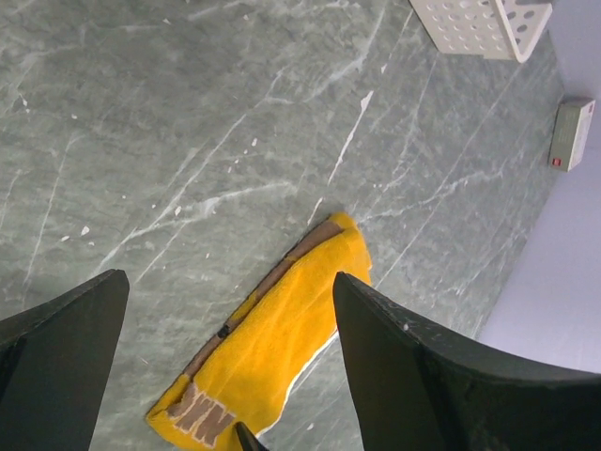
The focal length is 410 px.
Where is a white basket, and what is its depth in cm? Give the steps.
Pixel: (491, 28)
Opposite edges: (421, 21), (540, 33)
Span in pixels = √((540 - 421)² + (33 - 21)²) = 120 px
True span ≈ 10.7 cm
Depth = focal length · true span / span in pixels = 410 · 10.7 / 120 = 36.6 cm
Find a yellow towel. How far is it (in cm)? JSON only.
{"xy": [234, 382], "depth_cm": 36.0}
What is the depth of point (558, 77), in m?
0.643
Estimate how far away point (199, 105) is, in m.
0.286
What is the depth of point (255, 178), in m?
0.335
